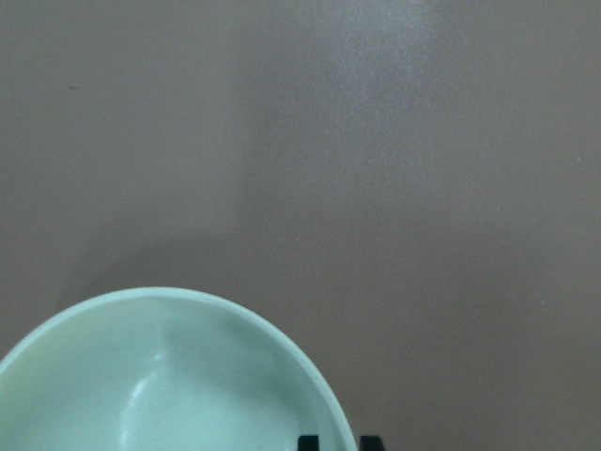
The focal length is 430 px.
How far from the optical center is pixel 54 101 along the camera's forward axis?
0.220m

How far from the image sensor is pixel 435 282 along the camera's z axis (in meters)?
0.194

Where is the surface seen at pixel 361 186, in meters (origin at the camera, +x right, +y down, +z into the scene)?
(0.028, -0.018, 0.203)

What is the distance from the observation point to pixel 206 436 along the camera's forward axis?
188 mm

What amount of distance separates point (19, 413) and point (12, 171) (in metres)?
0.116

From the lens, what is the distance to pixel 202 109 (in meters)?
0.214

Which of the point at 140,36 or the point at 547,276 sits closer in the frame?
the point at 547,276

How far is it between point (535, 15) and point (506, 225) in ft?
0.345

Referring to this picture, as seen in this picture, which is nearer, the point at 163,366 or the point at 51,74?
the point at 163,366

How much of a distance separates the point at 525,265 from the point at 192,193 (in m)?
0.156

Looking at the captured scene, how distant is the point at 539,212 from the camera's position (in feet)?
0.643

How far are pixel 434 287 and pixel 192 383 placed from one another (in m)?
0.115

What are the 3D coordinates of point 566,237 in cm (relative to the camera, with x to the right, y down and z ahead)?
(11.8, 0.6, 19.4)

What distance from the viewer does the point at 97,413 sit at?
0.183 meters

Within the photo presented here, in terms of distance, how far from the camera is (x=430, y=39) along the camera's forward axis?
0.212m

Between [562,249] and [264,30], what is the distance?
175 mm

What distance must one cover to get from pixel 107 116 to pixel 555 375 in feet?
0.784

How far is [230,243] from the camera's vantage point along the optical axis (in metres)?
0.203

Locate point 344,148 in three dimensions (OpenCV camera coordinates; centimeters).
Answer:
(2.0, -3.6, 20.6)

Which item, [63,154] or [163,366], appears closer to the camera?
[163,366]

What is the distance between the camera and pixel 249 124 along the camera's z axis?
211mm
